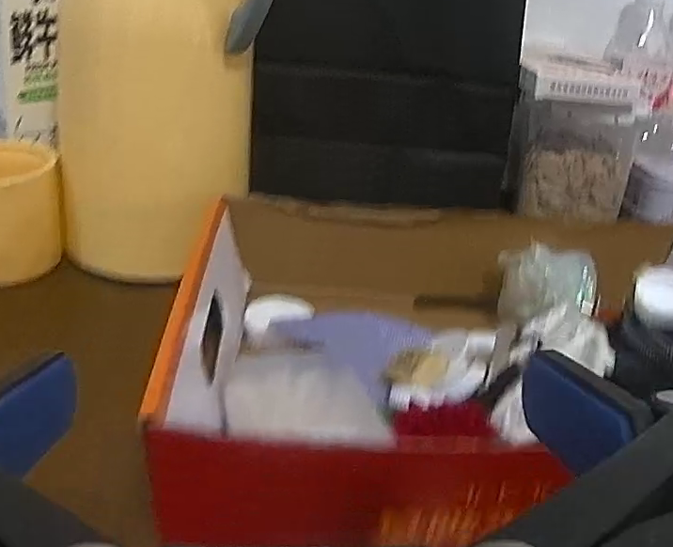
Operator: Distance from camera to the surface at (472,505): does it exceed 5.7in? (Y/N)
Robot: Y
Operator: Distance from camera to the surface at (258,243): does it exceed 10in? (Y/N)
Robot: Y
Operator: Distance from camera to the surface at (366,26): does it exceed 30in? (Y/N)
Robot: N
Operator: Distance from camera to the surface at (209,183): does it exceed 40in? (Y/N)
Robot: N
Operator: Distance from camera to the surface at (121,444): does it exceed 26in? (Y/N)
Robot: N
Operator: Distance from camera to the surface at (141,106): does it exceed 7.7in? (Y/N)
Robot: Y
Operator: Estimate the real-world distance between the surface at (472,505) and the surface at (366,26). Report lengths in inches.
Robot: 16.4
